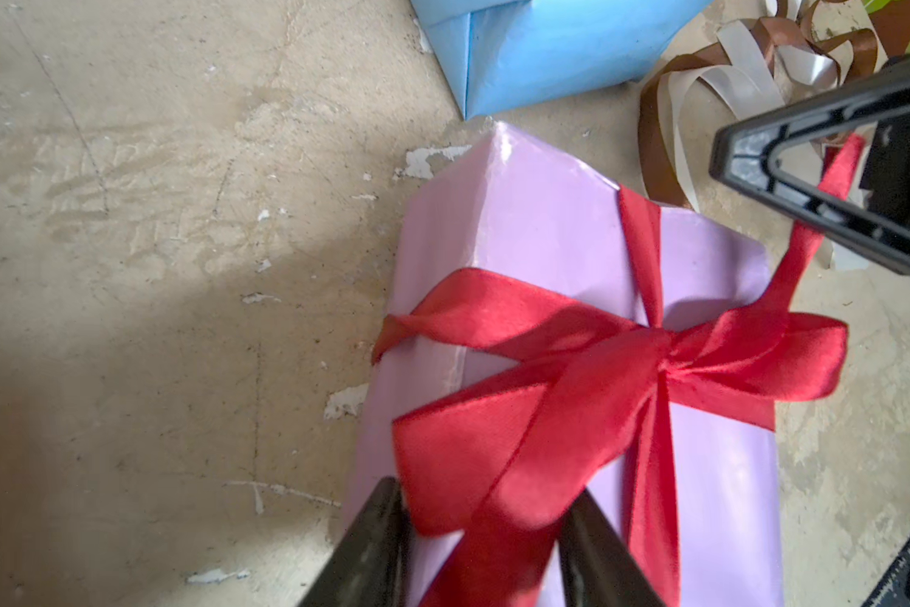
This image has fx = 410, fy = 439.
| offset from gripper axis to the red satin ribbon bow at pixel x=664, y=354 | 0.046 m right, then 0.022 m up. |
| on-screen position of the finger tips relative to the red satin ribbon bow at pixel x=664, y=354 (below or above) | Below. |
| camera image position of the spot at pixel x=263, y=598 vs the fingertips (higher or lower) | Lower. |
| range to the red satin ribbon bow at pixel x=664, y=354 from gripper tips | 0.056 m. |
